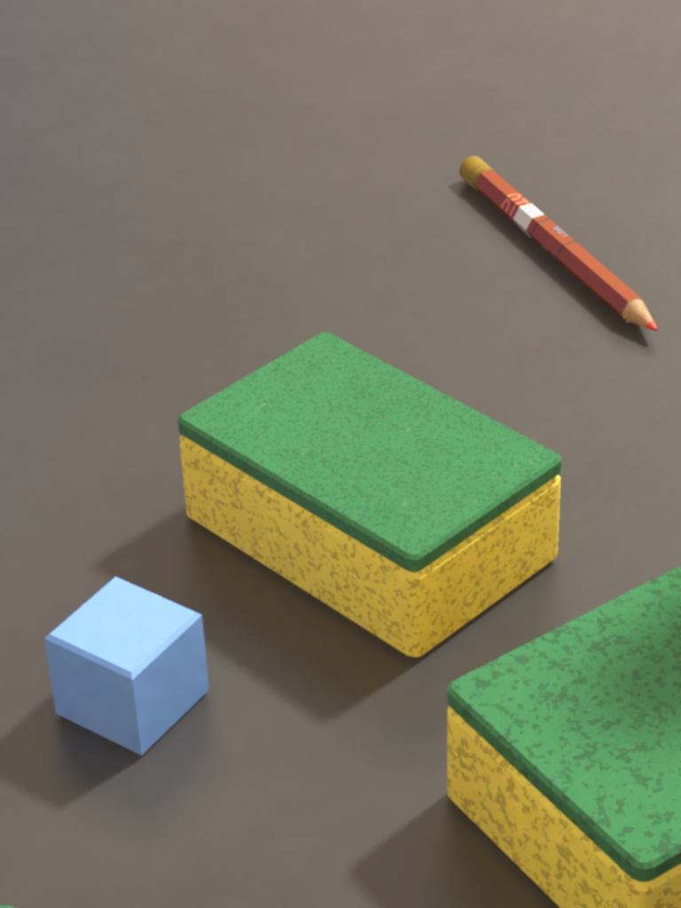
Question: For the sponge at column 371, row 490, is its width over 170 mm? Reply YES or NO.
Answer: NO

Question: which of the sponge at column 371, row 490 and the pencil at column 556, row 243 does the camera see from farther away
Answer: The more distant is the pencil.

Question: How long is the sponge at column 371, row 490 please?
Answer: Roughly 100 mm at its longest.

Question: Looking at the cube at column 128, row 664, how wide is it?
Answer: Just about 43 mm.

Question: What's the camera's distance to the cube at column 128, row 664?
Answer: The camera is 513 mm from the cube at column 128, row 664.

